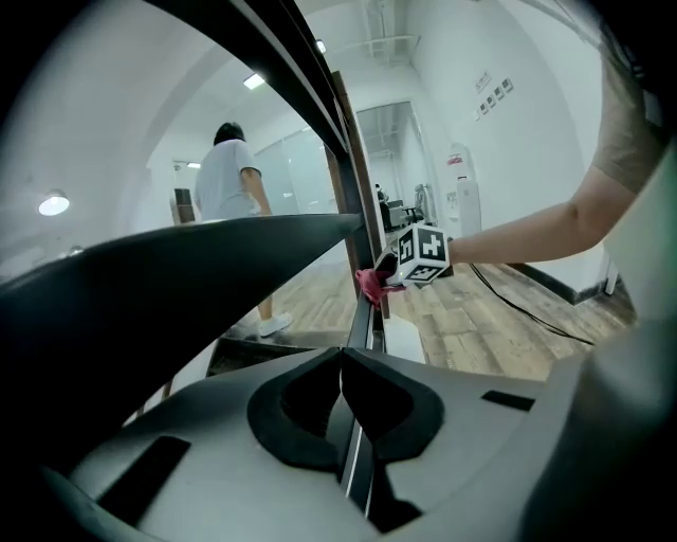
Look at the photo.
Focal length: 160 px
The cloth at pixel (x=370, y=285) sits 15.3 inches from the camera.
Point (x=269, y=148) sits 97.0 inches from the camera.
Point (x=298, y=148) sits 93.9 inches from the camera.
